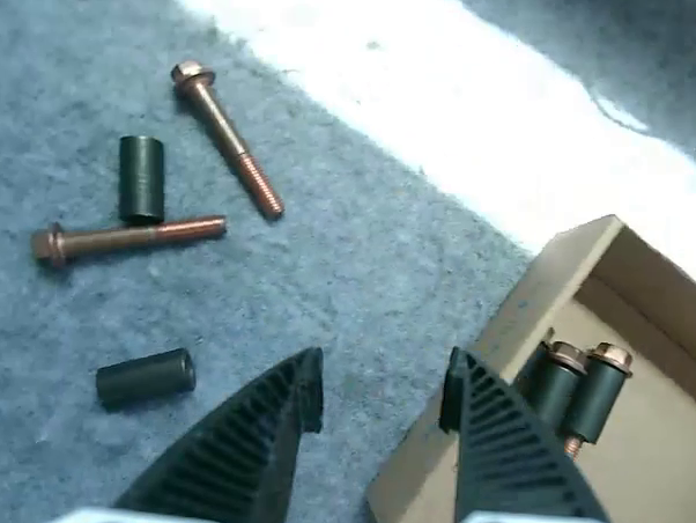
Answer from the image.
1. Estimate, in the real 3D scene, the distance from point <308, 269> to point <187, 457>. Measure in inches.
6.0
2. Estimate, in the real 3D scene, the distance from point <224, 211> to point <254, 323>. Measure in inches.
2.1
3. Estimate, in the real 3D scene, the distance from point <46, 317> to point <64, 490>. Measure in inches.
2.8
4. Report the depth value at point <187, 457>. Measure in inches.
3.5
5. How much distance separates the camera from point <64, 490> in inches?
8.4
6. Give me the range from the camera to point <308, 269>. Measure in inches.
9.4
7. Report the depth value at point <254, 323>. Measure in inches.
9.1
